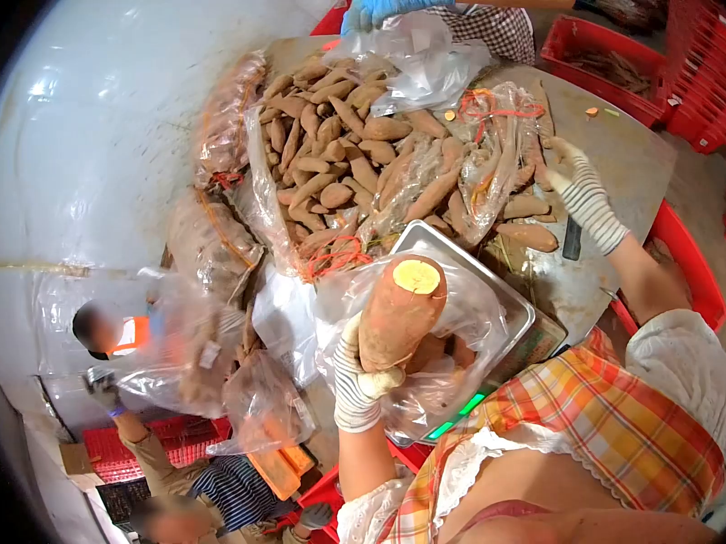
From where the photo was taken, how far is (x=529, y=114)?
387 millimetres

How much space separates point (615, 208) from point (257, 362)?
101.9cm

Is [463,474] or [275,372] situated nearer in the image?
[463,474]

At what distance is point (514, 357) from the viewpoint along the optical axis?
37.6 cm

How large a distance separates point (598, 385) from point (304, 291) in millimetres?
718

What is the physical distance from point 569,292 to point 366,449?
0.412m

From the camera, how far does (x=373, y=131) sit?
57.1 centimetres

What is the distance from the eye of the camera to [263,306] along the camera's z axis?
835mm

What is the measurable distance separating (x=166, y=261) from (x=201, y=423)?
1698 mm

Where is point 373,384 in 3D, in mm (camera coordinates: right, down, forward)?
(8, 109, 253)

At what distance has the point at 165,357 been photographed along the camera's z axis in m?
1.226

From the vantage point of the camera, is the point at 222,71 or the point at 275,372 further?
the point at 222,71

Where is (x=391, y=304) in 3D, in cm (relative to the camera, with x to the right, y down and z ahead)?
(2.0, 2.3, 19.3)

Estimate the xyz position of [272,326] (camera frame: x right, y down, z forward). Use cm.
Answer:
(-28.4, 16.7, 82.5)

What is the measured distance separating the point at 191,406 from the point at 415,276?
0.587 m

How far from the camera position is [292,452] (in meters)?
0.704

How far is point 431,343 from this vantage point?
38.9 centimetres

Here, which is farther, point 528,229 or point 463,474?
point 528,229

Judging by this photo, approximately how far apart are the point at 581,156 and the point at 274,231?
680 millimetres

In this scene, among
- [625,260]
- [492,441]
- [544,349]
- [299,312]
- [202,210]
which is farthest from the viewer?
[202,210]

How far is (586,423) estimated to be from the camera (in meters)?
0.138

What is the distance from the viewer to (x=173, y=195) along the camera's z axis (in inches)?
49.73

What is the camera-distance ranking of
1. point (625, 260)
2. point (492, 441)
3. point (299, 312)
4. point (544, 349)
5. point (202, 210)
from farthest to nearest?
point (202, 210) > point (299, 312) > point (544, 349) > point (625, 260) > point (492, 441)
